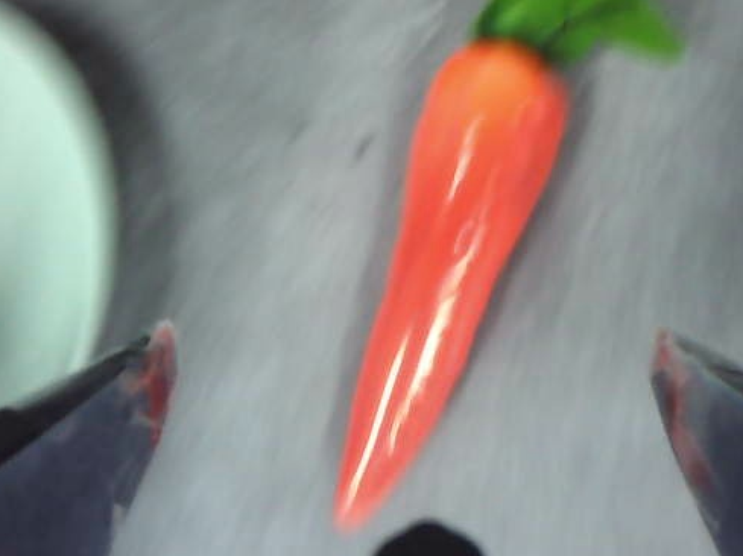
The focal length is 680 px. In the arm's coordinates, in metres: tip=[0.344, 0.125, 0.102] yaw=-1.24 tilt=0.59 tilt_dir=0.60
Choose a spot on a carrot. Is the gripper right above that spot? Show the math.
Carrot: pixel (461, 249)
Where the gripper would land: (456, 348)
Error right in the image ≈ 0.002 m
Error up in the image ≈ 0.028 m
Image right, in the arm's axes = (cos(yaw), sin(yaw)) = (cos(-1.24), sin(-1.24)) = (0.325, -0.946)
Image up, in the arm's axes = (-sin(yaw), cos(yaw)) = (0.946, 0.325)
Move = error right × image right + error up × image up = 0.002 × (0.325, -0.946) + 0.028 × (0.946, 0.325) = (0.027, 0.007) m
Goal = tip + move = (0.344, 0.125) + (0.027, 0.007) = (0.371, 0.132) m
Length of the move = √(0.027² + 0.007²) = 0.028 m
Lined up (within 0.02 m)? 0.028 ≥ 0.02, so no
